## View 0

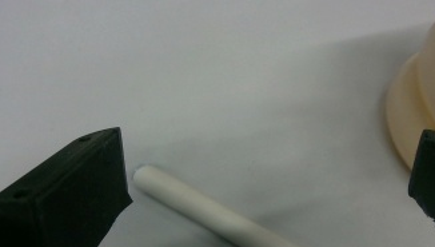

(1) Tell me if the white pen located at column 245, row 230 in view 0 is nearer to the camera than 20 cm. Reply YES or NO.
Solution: YES
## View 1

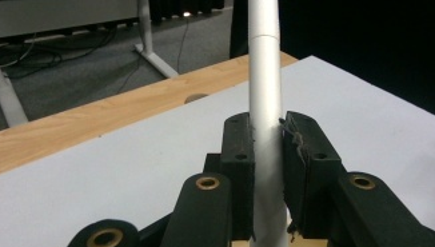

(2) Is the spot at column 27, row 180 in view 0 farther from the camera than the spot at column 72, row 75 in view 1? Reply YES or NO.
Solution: NO
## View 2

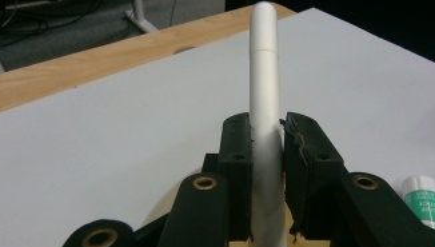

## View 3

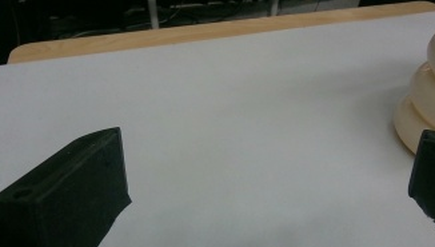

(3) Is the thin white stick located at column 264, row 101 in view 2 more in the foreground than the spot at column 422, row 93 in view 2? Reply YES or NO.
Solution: YES
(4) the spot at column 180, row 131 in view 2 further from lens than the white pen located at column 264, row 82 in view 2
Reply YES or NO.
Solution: YES
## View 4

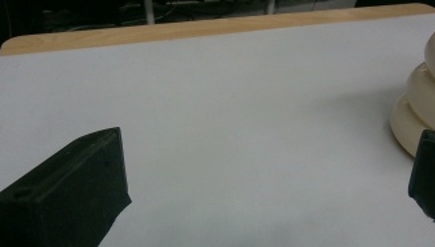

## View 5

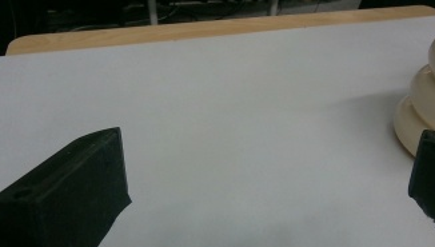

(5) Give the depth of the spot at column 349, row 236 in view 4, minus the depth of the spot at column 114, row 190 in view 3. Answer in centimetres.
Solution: 10.1 cm
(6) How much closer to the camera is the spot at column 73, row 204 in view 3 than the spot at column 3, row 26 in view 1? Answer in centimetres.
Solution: 130.2 cm
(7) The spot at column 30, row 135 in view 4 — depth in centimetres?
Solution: about 24.4 cm
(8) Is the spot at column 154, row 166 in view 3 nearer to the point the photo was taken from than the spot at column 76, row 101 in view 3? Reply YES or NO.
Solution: YES
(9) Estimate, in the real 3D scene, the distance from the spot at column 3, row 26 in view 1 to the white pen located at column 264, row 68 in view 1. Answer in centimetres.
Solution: about 165.0 cm
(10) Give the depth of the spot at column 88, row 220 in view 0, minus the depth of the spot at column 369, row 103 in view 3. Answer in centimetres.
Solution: -21.8 cm
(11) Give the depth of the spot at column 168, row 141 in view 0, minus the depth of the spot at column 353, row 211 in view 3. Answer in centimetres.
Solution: -3.1 cm
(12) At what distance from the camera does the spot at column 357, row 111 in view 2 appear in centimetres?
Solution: about 29.4 cm
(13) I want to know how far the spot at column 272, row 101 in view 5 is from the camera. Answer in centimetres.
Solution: about 29.1 cm
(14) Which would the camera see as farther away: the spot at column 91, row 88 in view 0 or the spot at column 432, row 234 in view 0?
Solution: the spot at column 91, row 88 in view 0
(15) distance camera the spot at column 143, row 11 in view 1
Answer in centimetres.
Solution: about 164.5 cm
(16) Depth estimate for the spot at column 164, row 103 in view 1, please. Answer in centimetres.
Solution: about 42.5 cm
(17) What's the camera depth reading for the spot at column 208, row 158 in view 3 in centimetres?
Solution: about 23.4 cm
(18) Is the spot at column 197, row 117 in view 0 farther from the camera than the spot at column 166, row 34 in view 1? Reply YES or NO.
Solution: NO
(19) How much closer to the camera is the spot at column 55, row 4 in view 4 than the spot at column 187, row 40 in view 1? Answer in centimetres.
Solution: 37.1 cm
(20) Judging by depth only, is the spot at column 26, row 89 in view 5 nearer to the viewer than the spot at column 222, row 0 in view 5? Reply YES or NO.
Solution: YES
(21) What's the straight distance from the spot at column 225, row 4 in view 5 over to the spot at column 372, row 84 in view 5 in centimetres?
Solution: about 203.0 cm
